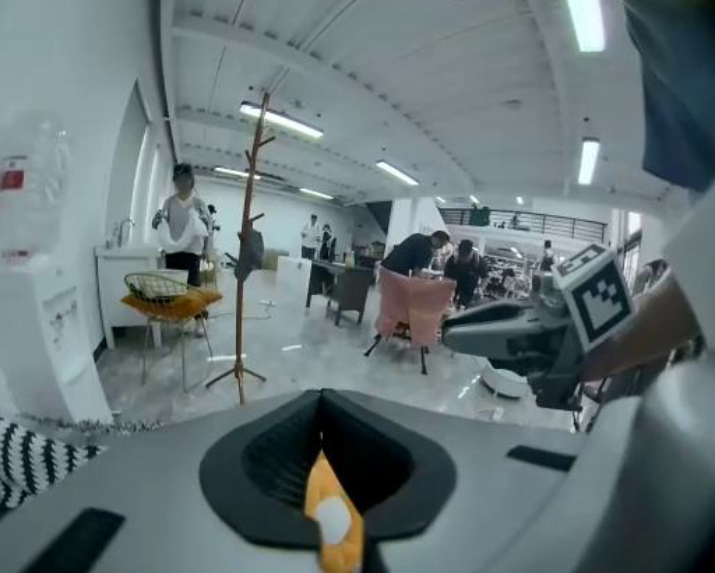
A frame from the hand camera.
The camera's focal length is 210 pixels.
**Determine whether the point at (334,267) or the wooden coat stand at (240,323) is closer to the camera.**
the wooden coat stand at (240,323)

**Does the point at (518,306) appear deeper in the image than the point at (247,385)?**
no

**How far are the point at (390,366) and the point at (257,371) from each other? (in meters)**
around 1.16m

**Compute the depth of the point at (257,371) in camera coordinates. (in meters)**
around 1.37m

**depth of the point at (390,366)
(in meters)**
around 1.88m

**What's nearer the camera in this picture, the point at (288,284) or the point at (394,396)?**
the point at (394,396)

